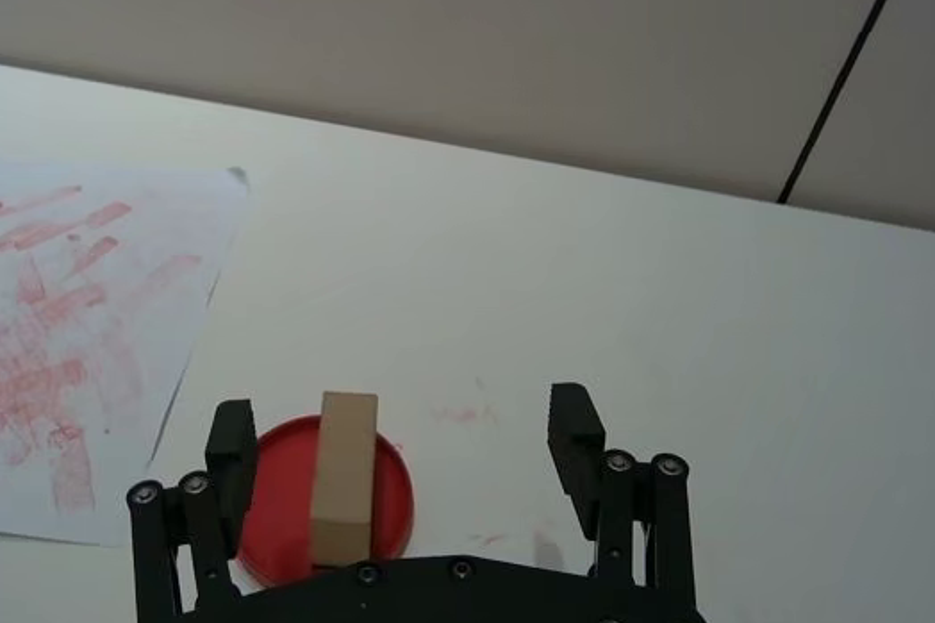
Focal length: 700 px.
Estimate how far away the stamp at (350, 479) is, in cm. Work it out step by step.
Physical span ~ 1.9 cm
Edges: (315, 478), (374, 481)
Span in the image = sqrt((374 - 315)**2 + (481 - 478)**2) = 59 px
Distance = focal length * physical span / span in the image = 700 * 1.9 / 59 = 22.5 cm
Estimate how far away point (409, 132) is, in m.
0.438
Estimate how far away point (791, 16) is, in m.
0.358
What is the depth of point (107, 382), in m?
0.286
